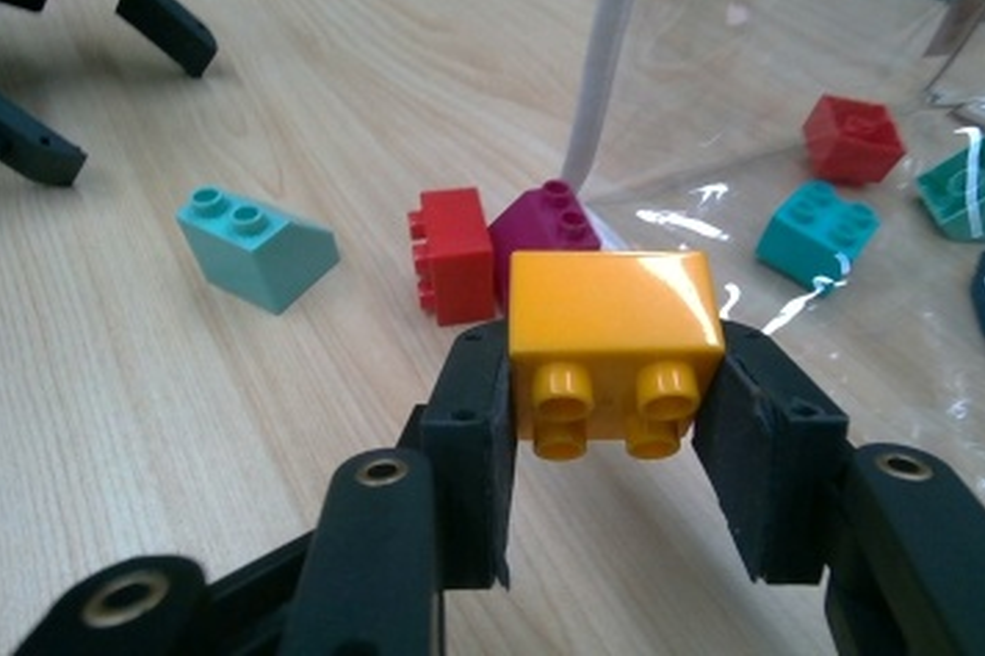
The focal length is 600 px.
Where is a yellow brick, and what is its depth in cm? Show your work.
Pixel: (618, 347)
Edge pixels: (510, 355), (720, 355)
Size in the image = 720 - 510 = 210 px
Physical size ~ 3.1 cm
Depth = focal length * physical size / size in the image = 600 * 3.1 / 210 = 8.9 cm
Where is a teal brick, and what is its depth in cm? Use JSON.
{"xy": [264, 250], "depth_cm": 17.9}
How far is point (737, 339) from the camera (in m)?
0.095
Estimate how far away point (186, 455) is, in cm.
16.2
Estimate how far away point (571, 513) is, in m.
0.160
